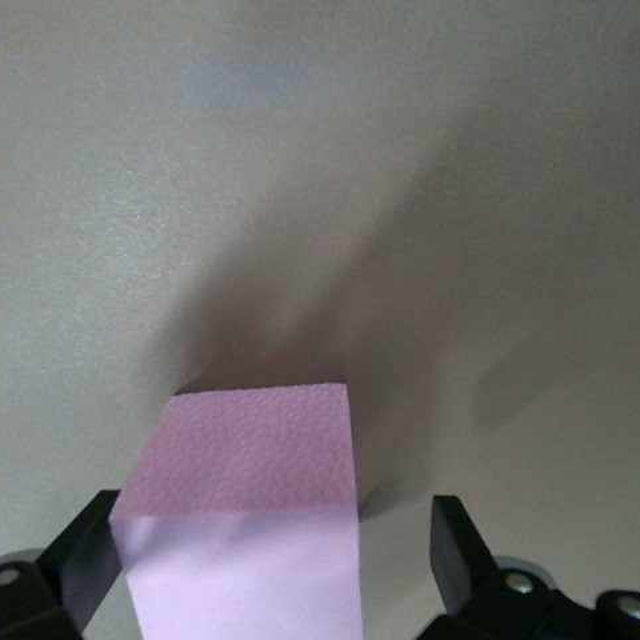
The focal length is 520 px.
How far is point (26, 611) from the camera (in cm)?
9.0
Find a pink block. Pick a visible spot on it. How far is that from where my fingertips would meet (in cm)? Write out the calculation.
Where the fingertips would meet: pixel (279, 521), depth ≈ 16.4 cm
Pink block: pixel (235, 519), depth ≈ 12.0 cm
Forward = object depth - fingertip depth = 12.0 - 16.4 = -4.4 cm
Right of the fingertips ≈ -0.8 cm
Down from the fingertips ≈ -1.7 cm
Distance = sqrt(forward^2 + right^2 + down^2) = sqrt((-4.4)^2 + (-0.8)^2 + (-1.7)^2) = 4.8 cm
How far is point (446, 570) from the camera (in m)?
0.133
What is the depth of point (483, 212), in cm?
15.3
